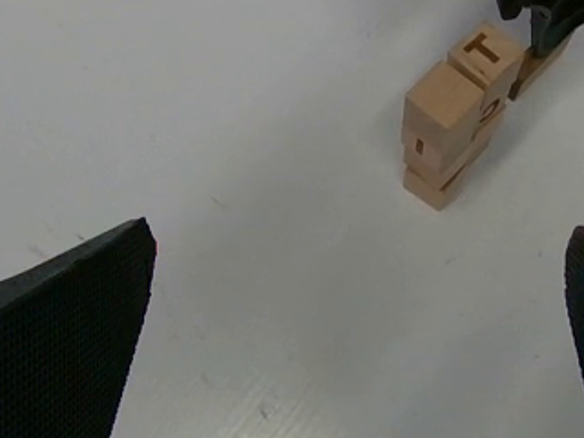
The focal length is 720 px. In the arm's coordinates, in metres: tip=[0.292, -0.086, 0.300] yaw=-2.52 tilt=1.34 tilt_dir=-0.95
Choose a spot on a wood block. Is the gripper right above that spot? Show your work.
Wood block: pixel (537, 66)
Going straight down, the gripper lands at: (376, 408)
Offset right in the image ~ 0.106 m
Offset up in the image ~ 0.218 m
Image right, in the arm's axes = (cos(yaw), sin(yaw)) = (cos(-2.52), sin(-2.52)) = (-0.813, -0.582)
Image up, in the arm's axes = (-sin(yaw), cos(yaw)) = (0.582, -0.813)
Move = offset right * image right + offset up * image up = 0.106 * (-0.813, -0.582) + 0.218 * (0.582, -0.813) = (0.041, -0.239) m
Goal = tip + move = (0.292, -0.086) + (0.041, -0.239) = (0.333, -0.325) m
Length of the move = sqrt(0.041**2 + (-0.239)**2) = 0.242 m
Lined up (within 0.02 m)? 0.242 >= 0.02, so no
